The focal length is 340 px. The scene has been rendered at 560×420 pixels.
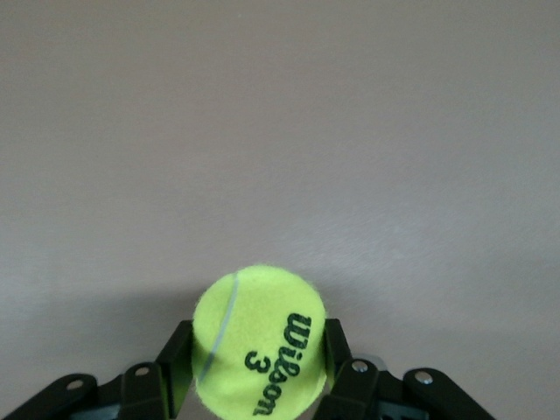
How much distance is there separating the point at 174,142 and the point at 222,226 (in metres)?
0.06

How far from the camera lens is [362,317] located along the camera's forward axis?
189 mm

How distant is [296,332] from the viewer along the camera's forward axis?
13.2 cm

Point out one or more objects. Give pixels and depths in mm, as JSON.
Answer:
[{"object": "tennis ball", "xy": [259, 342], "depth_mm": 130}]

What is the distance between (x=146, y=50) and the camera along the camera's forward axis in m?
0.23

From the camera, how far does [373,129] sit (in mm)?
212

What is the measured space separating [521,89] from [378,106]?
0.305ft

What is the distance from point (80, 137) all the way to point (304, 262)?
163mm

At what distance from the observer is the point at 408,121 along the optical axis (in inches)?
8.38

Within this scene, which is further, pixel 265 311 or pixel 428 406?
pixel 265 311

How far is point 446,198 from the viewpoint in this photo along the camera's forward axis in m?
0.20

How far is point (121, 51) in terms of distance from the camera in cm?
22.8

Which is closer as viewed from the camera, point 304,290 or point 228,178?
point 304,290

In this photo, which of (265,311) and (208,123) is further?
(208,123)

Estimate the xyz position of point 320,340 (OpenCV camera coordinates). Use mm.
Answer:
(16, 52, 136)

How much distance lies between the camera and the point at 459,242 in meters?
0.20

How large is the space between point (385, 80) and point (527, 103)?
0.09 m

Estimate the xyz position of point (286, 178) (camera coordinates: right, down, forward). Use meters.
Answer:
(0.003, -0.020, 0.207)
